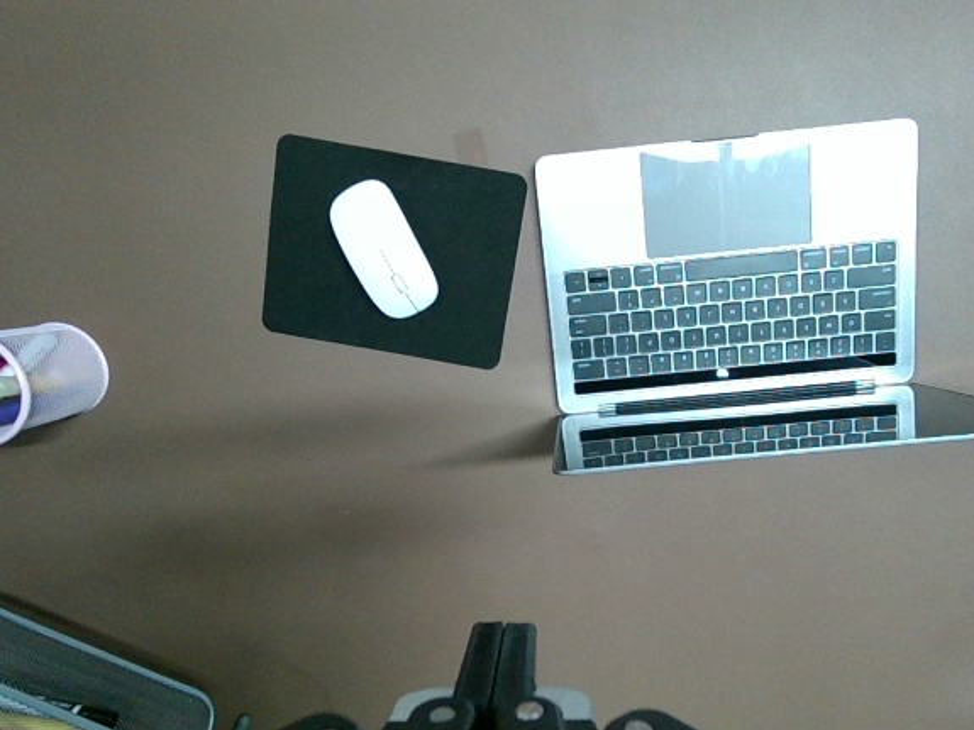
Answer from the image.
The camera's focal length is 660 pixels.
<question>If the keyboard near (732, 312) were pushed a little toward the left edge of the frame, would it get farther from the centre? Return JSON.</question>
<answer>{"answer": "no"}</answer>
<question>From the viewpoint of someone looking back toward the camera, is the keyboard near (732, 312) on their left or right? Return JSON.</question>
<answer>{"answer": "left"}</answer>
